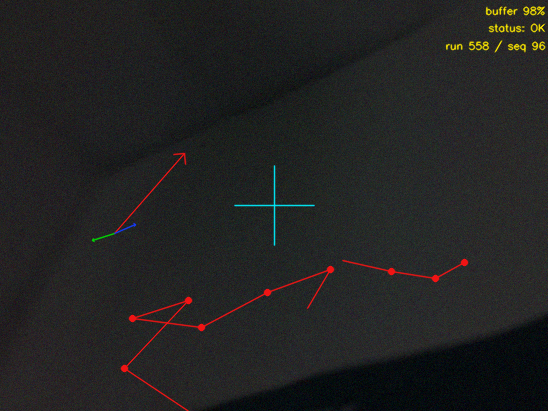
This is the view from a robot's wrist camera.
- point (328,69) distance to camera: 84.2 centimeters
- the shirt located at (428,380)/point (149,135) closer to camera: the shirt located at (428,380)
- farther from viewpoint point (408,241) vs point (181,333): point (181,333)
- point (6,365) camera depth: 76.1 centimeters
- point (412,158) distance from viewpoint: 57.5 centimeters
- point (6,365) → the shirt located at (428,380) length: 64.2 centimeters
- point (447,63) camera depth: 68.3 centimeters
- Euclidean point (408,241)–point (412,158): 12.4 centimeters
